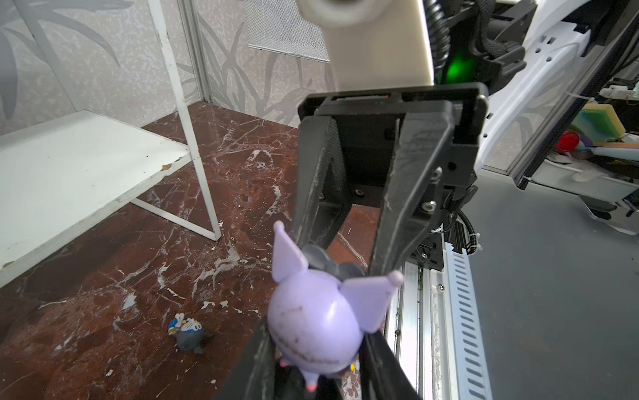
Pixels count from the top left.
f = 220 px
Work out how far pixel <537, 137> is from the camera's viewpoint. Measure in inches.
approx. 22.2 in
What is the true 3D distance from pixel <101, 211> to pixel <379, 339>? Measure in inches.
approx. 9.9 in
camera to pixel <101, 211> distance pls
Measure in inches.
approx. 7.9 in
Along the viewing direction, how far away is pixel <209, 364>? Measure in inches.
approx. 10.4 in
